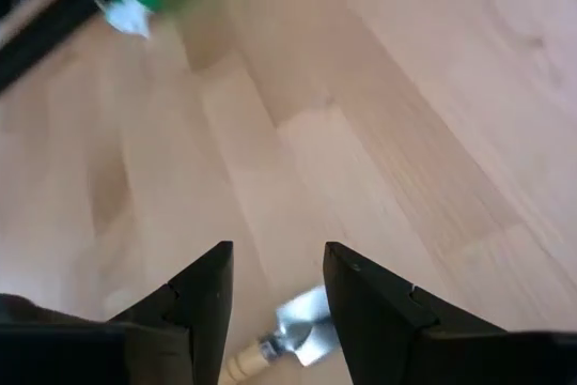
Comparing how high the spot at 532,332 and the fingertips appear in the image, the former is lower.
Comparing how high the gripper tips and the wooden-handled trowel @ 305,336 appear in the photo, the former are higher.
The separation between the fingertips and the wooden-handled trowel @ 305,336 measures 11cm.
